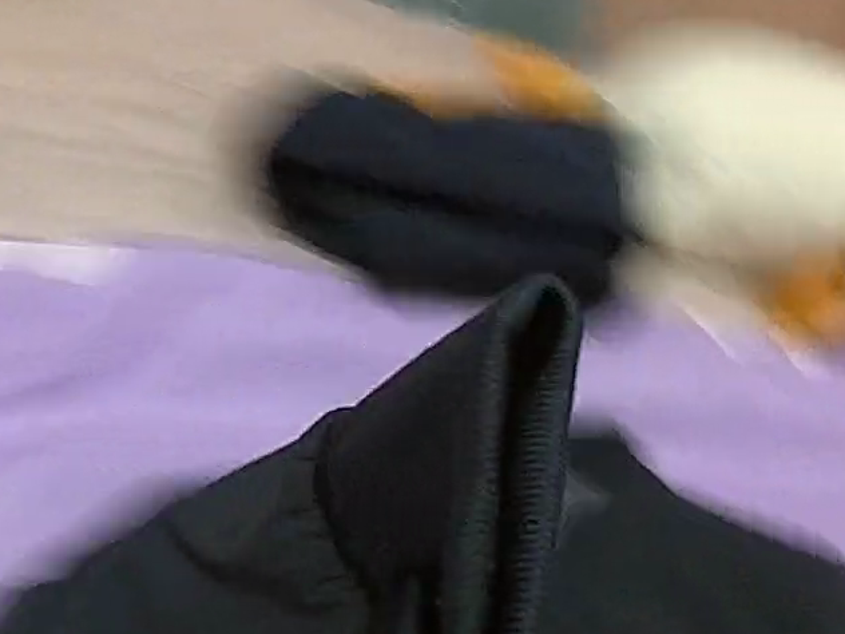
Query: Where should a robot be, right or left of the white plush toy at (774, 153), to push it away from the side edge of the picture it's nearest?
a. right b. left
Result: a. right
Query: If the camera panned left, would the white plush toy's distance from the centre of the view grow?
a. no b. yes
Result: b. yes
